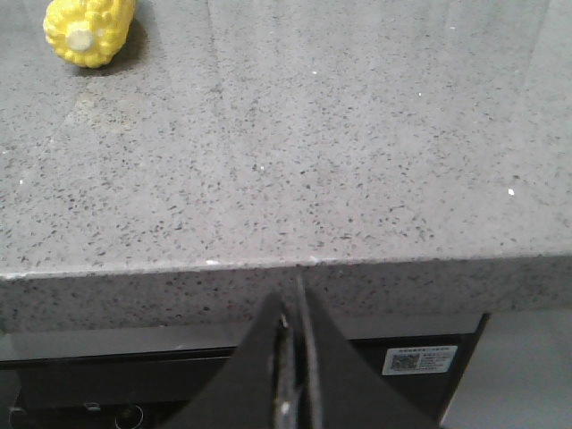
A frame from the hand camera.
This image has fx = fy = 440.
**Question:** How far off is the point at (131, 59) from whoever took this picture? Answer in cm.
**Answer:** 31.8 cm.

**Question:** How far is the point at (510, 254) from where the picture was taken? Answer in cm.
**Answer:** 16.7 cm.

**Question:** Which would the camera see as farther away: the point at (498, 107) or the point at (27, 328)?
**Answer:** The point at (498, 107).

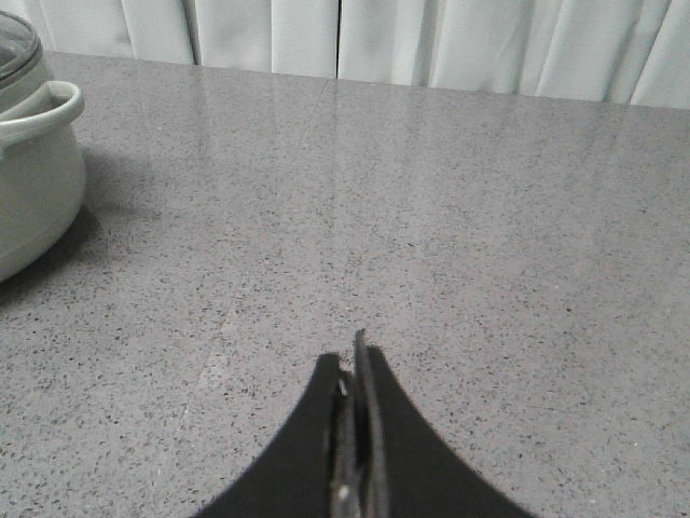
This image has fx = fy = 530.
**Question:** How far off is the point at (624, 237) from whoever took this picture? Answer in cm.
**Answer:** 45.4 cm.

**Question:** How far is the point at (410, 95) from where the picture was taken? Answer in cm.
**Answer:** 69.1 cm.

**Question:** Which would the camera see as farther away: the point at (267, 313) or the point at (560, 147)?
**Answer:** The point at (560, 147).

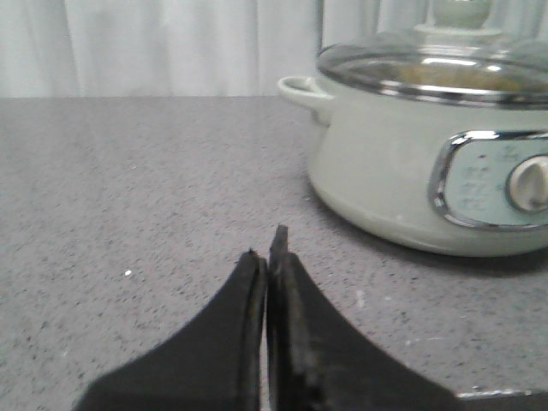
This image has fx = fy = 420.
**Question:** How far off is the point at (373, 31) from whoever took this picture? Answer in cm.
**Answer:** 75.9 cm.

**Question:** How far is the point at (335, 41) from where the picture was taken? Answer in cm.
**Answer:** 76.1 cm.

